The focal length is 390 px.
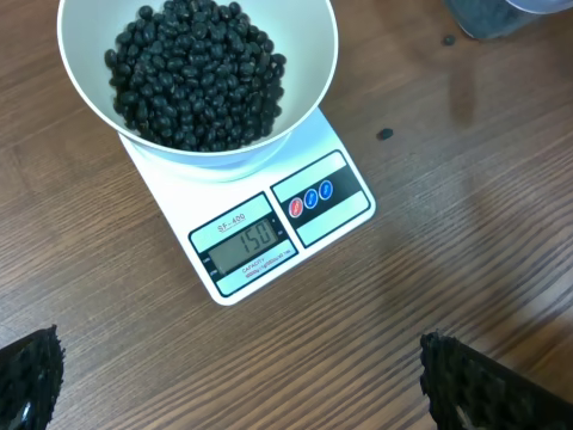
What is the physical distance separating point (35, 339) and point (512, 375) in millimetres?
97

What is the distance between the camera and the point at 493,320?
34.4 cm

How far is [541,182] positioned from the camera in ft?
1.26

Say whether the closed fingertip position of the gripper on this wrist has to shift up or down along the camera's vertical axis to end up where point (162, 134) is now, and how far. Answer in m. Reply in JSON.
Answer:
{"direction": "up", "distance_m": 0.089}

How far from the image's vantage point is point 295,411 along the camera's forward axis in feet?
0.96

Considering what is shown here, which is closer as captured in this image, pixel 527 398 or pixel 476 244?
pixel 527 398

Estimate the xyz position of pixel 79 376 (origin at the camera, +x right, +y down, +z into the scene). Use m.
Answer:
(-0.148, 0.116, 0.263)

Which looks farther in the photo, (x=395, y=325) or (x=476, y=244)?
(x=476, y=244)

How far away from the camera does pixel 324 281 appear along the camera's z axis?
31.8cm

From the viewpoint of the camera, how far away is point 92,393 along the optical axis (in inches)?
10.35

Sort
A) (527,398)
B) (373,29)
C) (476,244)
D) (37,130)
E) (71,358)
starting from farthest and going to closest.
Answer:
(373,29) > (476,244) > (37,130) > (71,358) > (527,398)

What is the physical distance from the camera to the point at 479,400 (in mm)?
81

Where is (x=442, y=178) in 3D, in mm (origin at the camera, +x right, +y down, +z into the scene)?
(139, -33, 362)

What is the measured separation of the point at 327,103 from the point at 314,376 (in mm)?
232

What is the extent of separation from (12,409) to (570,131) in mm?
485

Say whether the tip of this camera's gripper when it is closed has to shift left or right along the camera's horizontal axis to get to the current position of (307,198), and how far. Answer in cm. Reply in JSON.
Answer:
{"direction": "right", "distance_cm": 2.5}

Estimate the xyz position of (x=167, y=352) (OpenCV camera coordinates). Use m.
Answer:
(-0.088, 0.102, 0.280)

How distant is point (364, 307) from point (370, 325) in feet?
0.05

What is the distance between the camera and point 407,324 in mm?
327

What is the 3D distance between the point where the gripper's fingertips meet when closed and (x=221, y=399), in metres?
0.22

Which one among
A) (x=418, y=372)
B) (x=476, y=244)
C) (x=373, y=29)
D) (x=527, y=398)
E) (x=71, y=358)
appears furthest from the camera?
(x=373, y=29)

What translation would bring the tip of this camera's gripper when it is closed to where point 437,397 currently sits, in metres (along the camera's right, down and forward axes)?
(0.046, 0.010, 0.002)

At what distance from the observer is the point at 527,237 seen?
369mm

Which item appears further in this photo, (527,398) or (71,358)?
(71,358)

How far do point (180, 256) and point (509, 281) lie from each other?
28.4 cm

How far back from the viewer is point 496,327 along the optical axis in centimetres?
34.4

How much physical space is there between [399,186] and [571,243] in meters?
0.17
